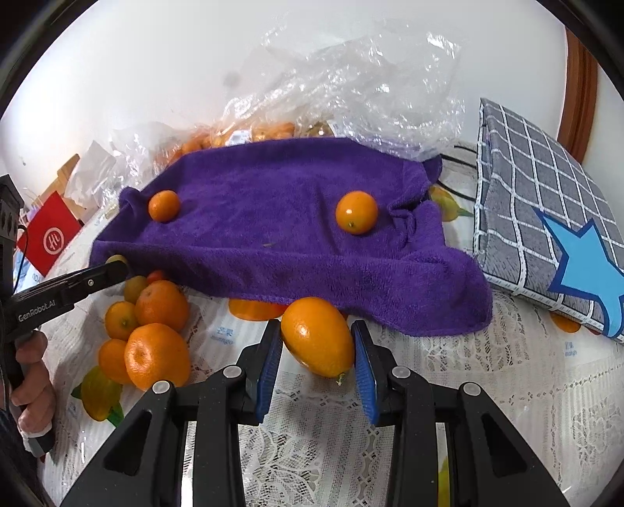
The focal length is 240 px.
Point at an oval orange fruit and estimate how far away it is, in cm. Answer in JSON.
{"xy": [315, 331], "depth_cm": 10.2}
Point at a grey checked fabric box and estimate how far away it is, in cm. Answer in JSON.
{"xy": [514, 266], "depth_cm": 12.3}
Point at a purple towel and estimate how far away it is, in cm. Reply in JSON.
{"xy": [254, 231], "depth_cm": 20.3}
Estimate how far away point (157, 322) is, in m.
0.125
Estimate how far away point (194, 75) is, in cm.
34.1
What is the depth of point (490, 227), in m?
0.150
